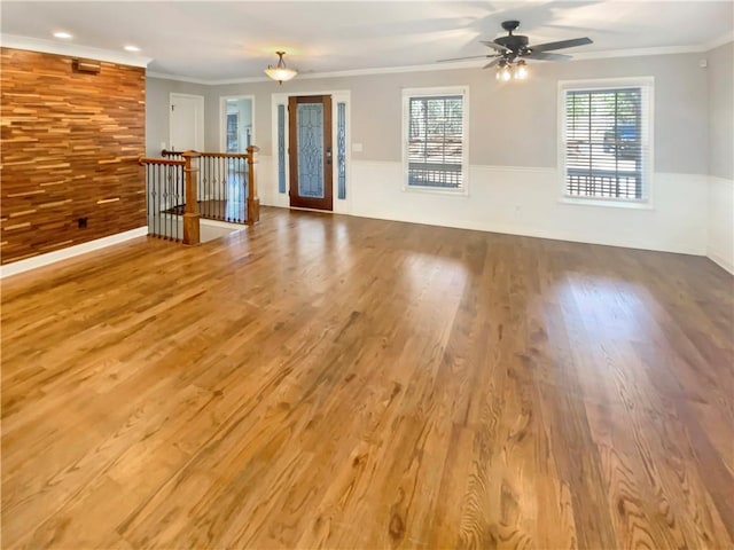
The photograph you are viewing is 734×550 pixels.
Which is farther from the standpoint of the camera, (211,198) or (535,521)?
(211,198)

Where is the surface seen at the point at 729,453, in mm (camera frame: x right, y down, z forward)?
(1677, 824, 2090)

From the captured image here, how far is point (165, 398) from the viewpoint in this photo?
253 centimetres

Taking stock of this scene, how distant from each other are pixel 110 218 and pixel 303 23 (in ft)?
12.0

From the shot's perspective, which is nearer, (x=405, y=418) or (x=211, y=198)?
(x=405, y=418)

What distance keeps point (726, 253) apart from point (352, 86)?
597 centimetres

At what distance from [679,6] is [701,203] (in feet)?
9.22

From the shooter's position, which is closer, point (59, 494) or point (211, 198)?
point (59, 494)

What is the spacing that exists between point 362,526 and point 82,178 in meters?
5.69

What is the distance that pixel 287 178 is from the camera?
9000mm

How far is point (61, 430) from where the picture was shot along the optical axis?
7.34 feet

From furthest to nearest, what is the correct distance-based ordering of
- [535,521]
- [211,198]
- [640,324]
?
[211,198] > [640,324] > [535,521]

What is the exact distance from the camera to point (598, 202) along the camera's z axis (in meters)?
6.39

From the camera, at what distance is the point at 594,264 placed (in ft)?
17.9

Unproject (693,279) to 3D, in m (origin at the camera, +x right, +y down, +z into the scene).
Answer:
(3.53, 0.04, 4.89)

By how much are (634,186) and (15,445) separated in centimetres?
697

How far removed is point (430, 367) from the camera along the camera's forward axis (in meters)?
2.92

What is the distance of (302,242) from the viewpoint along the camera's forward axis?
623 cm

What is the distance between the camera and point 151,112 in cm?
823

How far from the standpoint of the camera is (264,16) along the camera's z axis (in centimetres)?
436

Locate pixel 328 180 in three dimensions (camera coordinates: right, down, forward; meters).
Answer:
(-0.72, -1.78, 8.53)

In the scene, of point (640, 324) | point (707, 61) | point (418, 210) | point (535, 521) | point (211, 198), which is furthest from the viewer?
point (211, 198)

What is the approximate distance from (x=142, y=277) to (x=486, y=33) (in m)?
4.51
